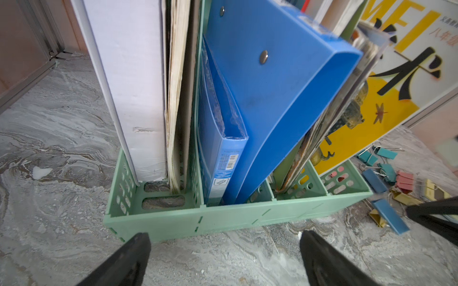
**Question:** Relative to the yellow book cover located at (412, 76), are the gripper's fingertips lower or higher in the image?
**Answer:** Lower.

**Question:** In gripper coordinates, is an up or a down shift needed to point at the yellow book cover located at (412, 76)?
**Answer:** Up.

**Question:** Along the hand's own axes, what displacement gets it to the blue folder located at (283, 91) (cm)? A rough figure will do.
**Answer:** 3 cm to the right, 7 cm up, 3 cm forward.

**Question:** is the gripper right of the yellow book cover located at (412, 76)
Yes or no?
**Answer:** No.

